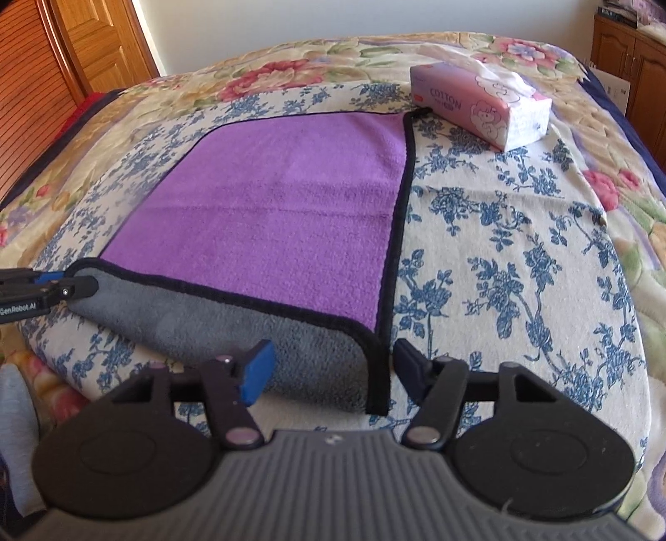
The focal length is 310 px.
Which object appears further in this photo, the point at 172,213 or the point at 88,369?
the point at 172,213

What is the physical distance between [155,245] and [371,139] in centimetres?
24.0

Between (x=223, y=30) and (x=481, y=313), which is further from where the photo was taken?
(x=223, y=30)

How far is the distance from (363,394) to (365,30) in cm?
167.6

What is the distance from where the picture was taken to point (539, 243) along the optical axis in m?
0.197

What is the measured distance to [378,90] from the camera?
397 mm

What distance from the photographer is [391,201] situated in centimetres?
23.2

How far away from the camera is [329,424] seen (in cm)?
14.6

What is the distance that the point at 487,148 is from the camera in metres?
0.279

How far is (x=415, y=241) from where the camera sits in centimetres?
21.5

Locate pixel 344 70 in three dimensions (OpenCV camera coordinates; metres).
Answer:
(0.019, -0.426, 0.552)

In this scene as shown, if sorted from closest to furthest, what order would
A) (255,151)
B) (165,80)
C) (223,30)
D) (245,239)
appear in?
(245,239) → (255,151) → (165,80) → (223,30)

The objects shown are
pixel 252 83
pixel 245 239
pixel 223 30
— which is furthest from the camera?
pixel 223 30

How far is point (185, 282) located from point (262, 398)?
109mm

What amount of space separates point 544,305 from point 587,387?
63mm

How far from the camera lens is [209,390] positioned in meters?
0.073

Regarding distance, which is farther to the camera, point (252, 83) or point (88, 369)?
point (252, 83)

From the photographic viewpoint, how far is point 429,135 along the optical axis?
0.305 metres

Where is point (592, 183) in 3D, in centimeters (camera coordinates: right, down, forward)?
(30.6, -10.6, 26.0)

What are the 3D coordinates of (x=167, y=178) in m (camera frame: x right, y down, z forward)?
(-0.206, -0.115, 0.328)

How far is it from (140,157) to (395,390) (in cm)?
51.8

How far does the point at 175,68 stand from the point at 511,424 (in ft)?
7.435

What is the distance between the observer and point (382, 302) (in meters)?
0.183
